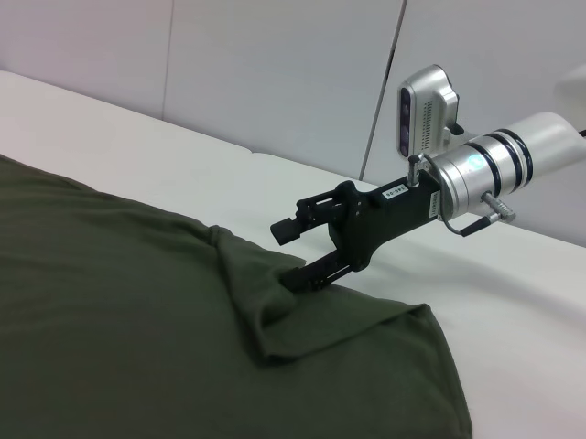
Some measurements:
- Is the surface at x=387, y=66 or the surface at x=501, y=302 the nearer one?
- The surface at x=501, y=302.
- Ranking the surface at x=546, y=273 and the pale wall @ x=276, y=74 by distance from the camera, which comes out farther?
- The pale wall @ x=276, y=74.
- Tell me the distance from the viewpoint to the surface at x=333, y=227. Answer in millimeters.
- 483 millimeters.
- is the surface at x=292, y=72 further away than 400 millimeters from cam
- Yes.
